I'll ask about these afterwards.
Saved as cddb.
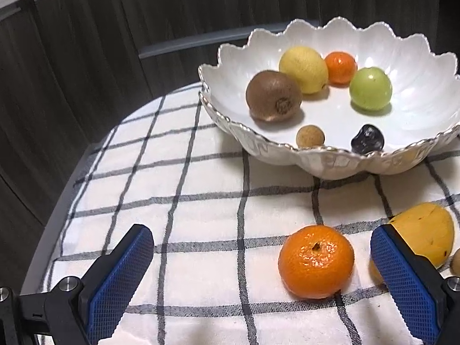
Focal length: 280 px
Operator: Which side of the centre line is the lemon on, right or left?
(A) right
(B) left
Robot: A
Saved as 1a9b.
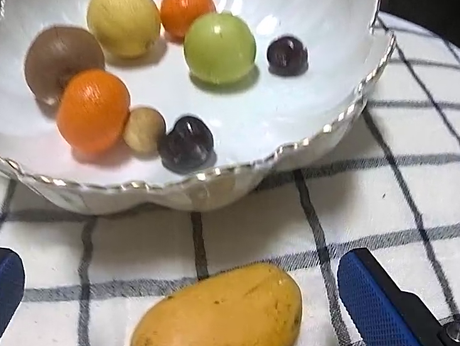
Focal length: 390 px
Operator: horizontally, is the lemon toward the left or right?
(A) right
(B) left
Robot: B
